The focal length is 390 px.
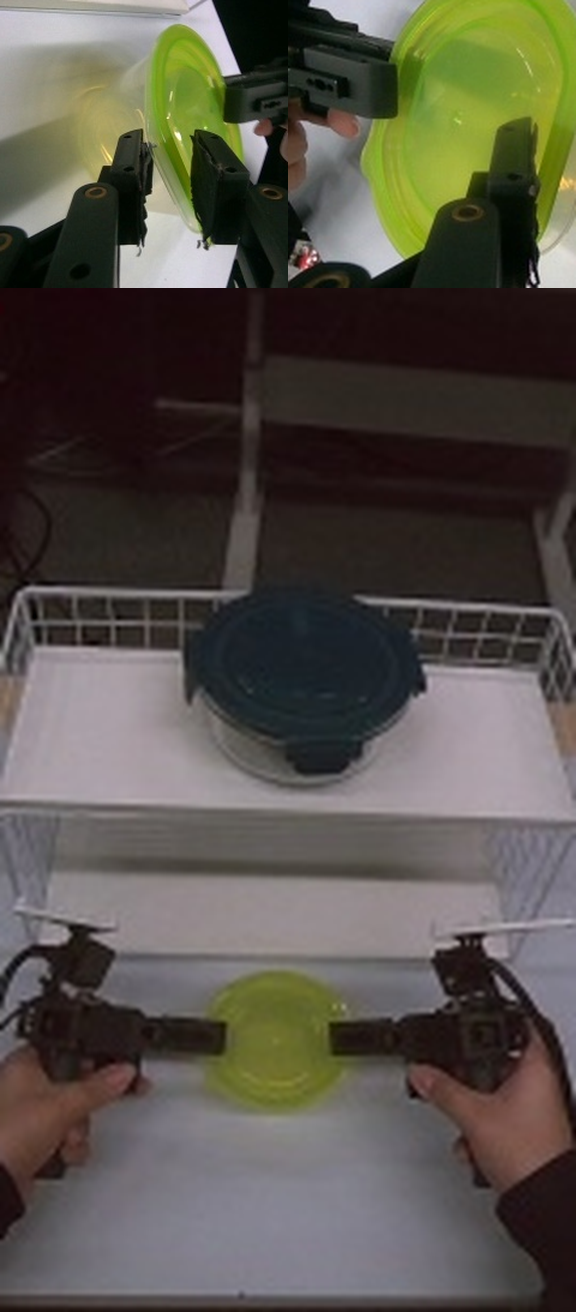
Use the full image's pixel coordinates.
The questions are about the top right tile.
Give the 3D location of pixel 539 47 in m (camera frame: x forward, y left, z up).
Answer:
(0.107, -0.030, 0.027)

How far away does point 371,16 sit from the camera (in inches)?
14.06

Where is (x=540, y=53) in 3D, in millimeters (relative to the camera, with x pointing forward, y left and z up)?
(106, -30, 26)

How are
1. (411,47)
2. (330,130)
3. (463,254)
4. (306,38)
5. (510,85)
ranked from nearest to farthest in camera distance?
(463,254) < (510,85) < (411,47) < (306,38) < (330,130)

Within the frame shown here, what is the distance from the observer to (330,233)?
0.324m

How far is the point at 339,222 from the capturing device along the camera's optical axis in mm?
316

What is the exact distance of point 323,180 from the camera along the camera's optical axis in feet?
1.165

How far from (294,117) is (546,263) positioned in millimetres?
172

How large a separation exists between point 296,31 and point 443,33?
91mm

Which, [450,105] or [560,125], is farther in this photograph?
[450,105]

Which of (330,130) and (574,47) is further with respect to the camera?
(330,130)

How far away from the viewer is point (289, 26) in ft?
0.711

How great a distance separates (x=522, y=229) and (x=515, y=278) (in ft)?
0.033

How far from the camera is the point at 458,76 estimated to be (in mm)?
144

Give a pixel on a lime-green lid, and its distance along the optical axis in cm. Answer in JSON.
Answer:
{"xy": [476, 72], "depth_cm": 13.6}

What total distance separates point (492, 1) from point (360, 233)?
0.204 m

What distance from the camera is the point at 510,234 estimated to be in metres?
0.074

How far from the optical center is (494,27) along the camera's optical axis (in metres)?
0.130
